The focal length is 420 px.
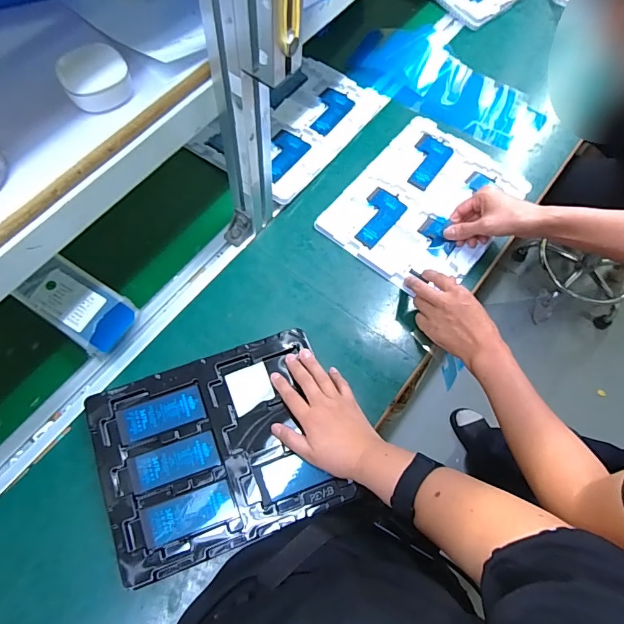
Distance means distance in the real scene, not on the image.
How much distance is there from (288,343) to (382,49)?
0.622m

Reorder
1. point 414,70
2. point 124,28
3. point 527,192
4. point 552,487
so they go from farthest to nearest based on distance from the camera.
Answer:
point 414,70, point 527,192, point 124,28, point 552,487

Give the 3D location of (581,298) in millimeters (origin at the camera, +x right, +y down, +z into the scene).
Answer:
(921, -38, 1461)

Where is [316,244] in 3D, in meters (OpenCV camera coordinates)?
(0.006, -0.095, 0.636)

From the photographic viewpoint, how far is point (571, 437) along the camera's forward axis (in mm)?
413

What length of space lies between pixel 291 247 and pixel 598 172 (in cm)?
88.1

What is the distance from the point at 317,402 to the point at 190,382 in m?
0.158

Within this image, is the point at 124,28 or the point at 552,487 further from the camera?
the point at 124,28

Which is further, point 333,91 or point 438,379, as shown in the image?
point 438,379

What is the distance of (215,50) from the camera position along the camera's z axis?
0.416 metres

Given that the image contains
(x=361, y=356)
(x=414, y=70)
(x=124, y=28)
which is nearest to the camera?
(x=124, y=28)

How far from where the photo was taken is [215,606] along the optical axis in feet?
1.127

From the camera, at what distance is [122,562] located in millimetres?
422

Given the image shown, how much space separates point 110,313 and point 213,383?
0.489 feet

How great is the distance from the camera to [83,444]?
1.583ft

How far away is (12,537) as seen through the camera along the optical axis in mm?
441

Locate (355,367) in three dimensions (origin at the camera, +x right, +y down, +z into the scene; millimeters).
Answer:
(57, 75, 552)

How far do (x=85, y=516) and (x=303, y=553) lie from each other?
259 millimetres

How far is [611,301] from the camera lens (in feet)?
4.627

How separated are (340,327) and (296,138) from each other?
332 mm

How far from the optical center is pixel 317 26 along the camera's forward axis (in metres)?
0.545

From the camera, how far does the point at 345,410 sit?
0.476 meters

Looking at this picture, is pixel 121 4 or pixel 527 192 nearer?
pixel 121 4
